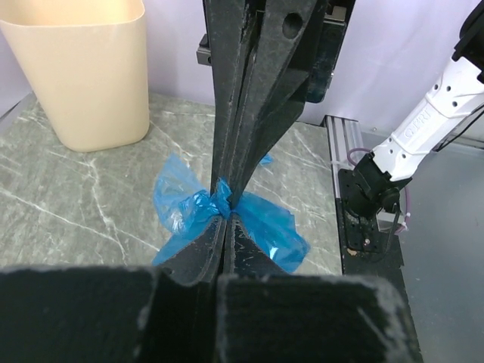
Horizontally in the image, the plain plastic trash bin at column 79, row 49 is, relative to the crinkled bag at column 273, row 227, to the left.
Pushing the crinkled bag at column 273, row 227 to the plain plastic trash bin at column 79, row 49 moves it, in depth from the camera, farther
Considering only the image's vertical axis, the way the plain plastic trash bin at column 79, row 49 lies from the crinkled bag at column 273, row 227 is up.
